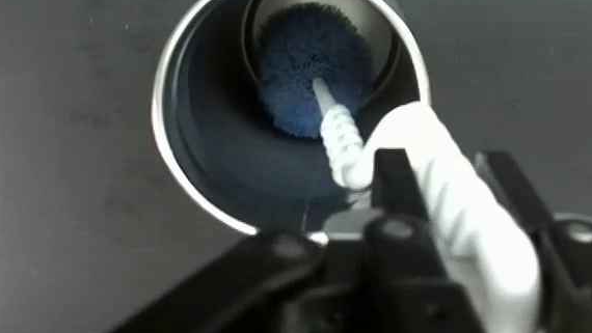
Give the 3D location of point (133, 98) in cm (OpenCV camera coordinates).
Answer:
(-10.0, -4.3, 47.1)

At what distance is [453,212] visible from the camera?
5.66 inches

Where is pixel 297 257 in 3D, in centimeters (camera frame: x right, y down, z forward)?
(0.0, 1.4, 11.9)

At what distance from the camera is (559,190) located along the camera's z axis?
0.468m

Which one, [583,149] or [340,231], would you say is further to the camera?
[583,149]

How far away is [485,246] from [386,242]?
0.021 meters

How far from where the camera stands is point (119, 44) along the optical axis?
462mm

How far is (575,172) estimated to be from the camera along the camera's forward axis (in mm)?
464

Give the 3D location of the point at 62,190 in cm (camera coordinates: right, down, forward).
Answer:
(-14.8, 1.5, 49.0)

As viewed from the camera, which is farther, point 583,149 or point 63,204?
point 63,204

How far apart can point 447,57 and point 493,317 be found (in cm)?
34.0

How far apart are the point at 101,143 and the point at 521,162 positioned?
26.1cm

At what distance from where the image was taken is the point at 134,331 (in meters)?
0.102

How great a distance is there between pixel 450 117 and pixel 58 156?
0.245m

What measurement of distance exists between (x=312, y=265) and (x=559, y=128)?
375 millimetres

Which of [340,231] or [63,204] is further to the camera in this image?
[63,204]

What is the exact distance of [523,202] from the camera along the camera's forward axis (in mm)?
142

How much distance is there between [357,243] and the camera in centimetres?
13.4

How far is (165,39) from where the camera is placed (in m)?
0.459

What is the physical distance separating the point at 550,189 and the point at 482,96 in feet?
0.238

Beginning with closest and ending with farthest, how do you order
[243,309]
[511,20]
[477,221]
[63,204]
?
1. [243,309]
2. [477,221]
3. [511,20]
4. [63,204]

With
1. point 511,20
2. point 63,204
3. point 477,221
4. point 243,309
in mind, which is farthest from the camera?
point 63,204

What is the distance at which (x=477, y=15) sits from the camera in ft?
1.453
